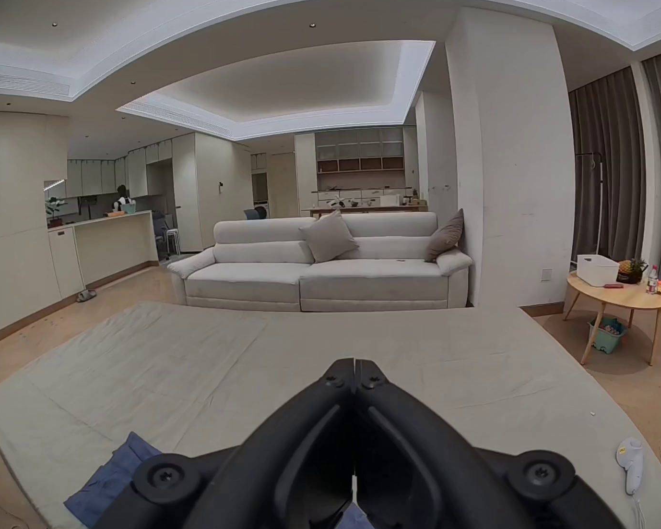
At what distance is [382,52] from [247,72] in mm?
1721

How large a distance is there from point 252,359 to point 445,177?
3.499 m

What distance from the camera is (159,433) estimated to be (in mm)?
499

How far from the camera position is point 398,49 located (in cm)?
244.9

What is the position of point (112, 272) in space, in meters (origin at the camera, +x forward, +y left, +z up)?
(3.374, 3.373, -0.175)

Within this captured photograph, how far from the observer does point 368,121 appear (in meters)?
4.975

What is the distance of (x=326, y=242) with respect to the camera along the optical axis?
2.471 metres

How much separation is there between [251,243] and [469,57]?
100.47 inches

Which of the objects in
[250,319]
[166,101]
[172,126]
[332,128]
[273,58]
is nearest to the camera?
[250,319]

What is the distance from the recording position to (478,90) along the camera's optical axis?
1376 mm

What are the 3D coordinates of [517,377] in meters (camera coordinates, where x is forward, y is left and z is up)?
(0.592, -0.505, -0.321)

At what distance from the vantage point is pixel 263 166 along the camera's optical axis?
628.7 centimetres

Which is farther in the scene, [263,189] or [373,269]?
[263,189]

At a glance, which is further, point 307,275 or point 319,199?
point 319,199

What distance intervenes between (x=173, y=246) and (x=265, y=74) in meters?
3.853

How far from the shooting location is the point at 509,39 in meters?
1.191

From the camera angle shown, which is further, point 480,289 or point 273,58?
point 273,58

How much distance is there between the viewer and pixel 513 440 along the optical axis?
1.343ft

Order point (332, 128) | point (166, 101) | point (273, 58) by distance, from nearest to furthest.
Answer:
point (273, 58) < point (166, 101) < point (332, 128)

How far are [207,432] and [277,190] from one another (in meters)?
6.307

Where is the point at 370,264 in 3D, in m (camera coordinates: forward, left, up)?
(2.246, -0.331, -0.003)

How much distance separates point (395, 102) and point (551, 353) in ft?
16.173

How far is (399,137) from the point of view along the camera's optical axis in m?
5.066
